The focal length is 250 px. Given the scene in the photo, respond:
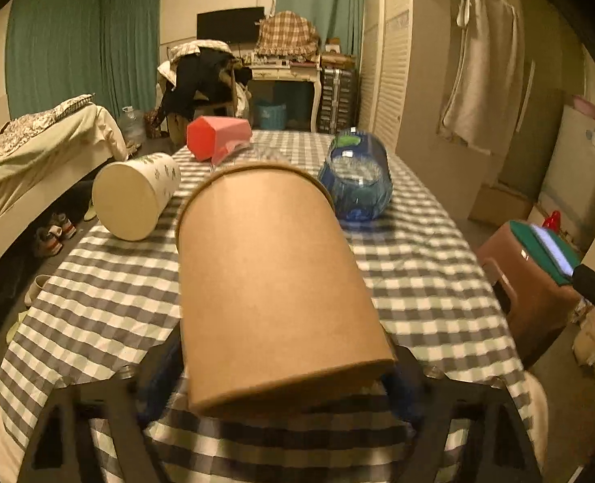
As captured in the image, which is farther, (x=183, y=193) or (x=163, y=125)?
(x=163, y=125)

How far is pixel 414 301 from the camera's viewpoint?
0.505 feet

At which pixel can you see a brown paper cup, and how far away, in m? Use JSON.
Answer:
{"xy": [272, 278], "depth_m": 0.070}

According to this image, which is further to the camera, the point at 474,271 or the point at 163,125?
the point at 163,125

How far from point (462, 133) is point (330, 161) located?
1220 mm

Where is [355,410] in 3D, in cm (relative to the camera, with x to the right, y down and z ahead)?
(3.0, 8.0, 9.8)

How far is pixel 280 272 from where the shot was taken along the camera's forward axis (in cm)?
7.1

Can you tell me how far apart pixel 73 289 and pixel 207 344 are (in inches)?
6.55

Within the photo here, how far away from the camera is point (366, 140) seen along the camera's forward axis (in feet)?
0.77

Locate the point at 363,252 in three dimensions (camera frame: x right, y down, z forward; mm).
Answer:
(53, 8, 194)

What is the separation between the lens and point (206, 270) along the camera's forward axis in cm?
7.7

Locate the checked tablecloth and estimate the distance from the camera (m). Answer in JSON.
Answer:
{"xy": [106, 294], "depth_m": 0.136}

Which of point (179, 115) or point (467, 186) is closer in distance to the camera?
point (467, 186)

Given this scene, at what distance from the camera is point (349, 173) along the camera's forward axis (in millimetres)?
201

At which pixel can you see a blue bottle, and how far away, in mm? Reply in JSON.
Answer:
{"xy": [357, 181], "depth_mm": 202}

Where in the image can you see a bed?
(25, 169)

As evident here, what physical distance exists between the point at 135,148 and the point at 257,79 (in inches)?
51.77

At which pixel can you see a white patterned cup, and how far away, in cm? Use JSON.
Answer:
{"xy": [134, 197], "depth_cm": 16.7}

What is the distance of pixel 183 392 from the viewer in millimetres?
96

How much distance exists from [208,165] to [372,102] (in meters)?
1.80

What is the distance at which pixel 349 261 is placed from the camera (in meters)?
0.09

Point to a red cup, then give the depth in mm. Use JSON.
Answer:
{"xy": [219, 138], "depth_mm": 319}

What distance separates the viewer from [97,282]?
0.14 meters
